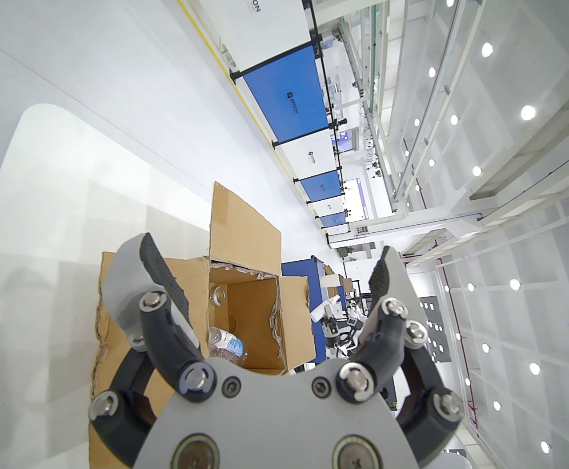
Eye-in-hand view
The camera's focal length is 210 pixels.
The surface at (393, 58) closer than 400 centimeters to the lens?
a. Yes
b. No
b
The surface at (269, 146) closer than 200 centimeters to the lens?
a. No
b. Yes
a
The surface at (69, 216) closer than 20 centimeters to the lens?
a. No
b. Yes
a
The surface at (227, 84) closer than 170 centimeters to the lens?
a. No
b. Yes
a
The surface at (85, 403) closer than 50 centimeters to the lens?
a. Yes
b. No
a
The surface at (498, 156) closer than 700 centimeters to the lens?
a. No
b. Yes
b
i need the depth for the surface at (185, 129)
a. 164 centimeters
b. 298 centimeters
a
